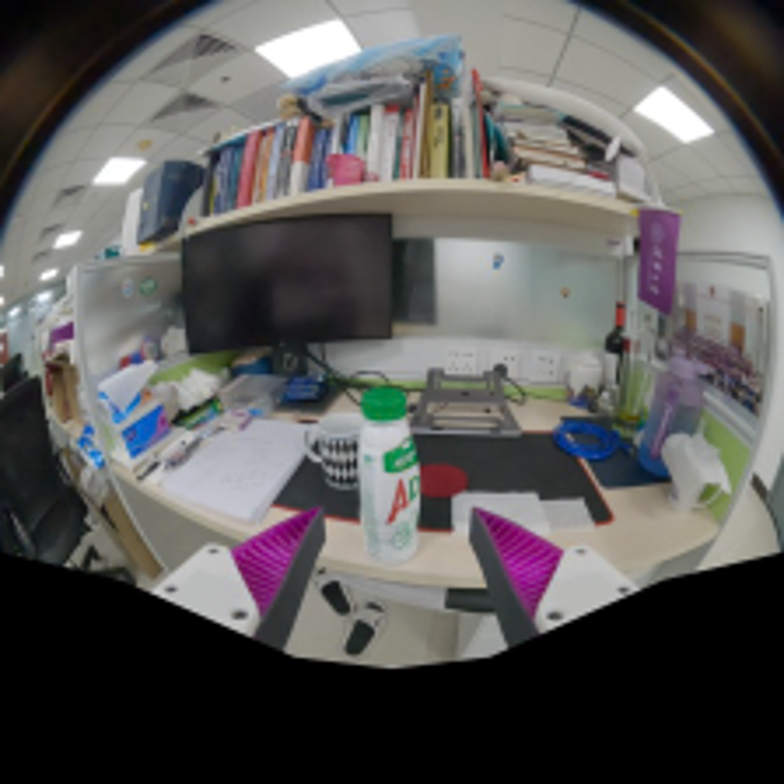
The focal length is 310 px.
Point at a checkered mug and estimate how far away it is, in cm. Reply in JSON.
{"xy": [334, 442], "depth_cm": 41.2}
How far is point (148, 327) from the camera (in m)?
0.72
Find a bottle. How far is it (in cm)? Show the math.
Location: (386, 453)
Endpoints: (362, 476), (418, 476)
Size in the image = 418 − 362 = 56 px
Actual size ≈ 4.9 cm
Distance from the camera = focal length × actual size / size in the image = 310 × 4.9 / 56 = 27.1 cm
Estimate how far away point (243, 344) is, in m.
0.75
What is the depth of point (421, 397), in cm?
68.9
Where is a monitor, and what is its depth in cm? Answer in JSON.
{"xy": [320, 278], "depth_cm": 70.0}
